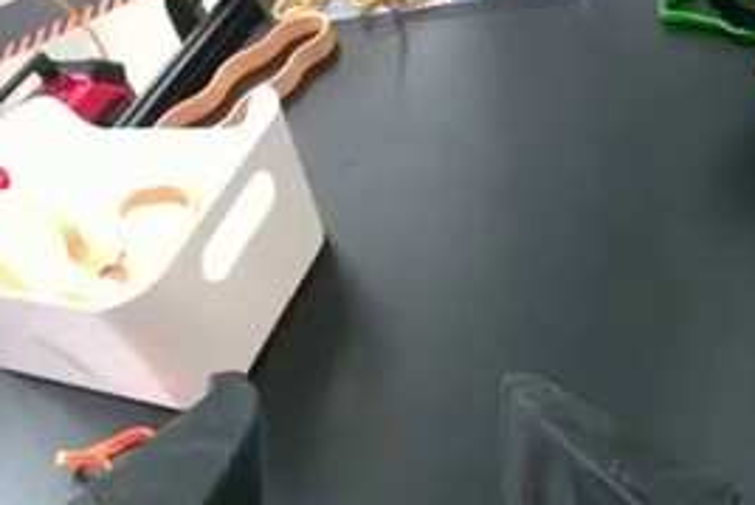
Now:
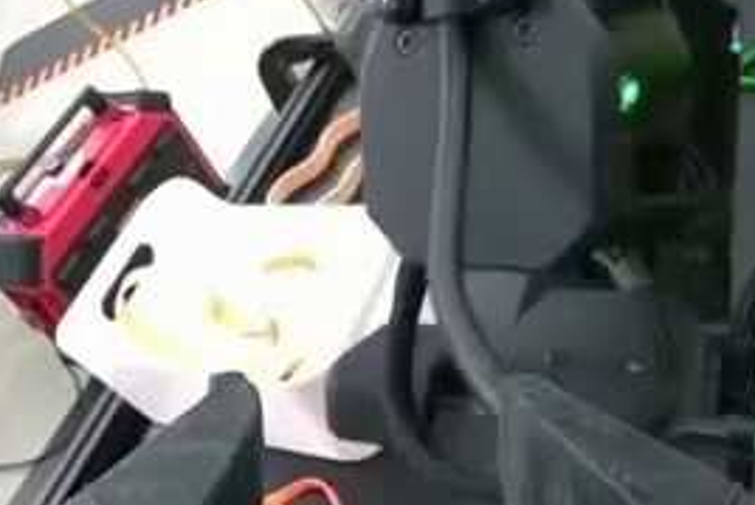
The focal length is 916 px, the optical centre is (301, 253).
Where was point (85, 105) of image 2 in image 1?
[35, 71]
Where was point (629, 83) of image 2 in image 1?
moved
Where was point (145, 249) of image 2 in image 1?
out of view
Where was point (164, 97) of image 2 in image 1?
[119, 69]
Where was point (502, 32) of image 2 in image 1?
moved
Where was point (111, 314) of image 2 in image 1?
out of view
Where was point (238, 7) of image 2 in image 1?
out of view
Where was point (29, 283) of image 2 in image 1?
out of view
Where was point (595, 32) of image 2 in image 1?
moved
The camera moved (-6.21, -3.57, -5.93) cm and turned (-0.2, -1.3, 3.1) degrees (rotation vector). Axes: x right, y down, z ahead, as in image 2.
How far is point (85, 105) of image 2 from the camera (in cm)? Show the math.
Same point in image 1: (35, 71)
Lens distortion: small
With the camera's turn undone = (35, 71) rotated by (0.2, 1.3, -3.1) degrees = (48, 83)
Parallax in x = 48 - 85 = -37 px
Pixels from centre = 48 - 301 = -253 px
Depth = (focal length * move right - pixels from centre * move ahead) / parallax = (916 * (-6.21) - (-253) * (-5.93)) / (-37) = (-5688.36 - 1500.29) / (-37) = -7188.65 / (-37) = 194.3 cm
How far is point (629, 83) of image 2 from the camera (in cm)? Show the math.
Same point in image 1: it moved, so can't triangulate
Estimated depth ≈ 18.5 cm
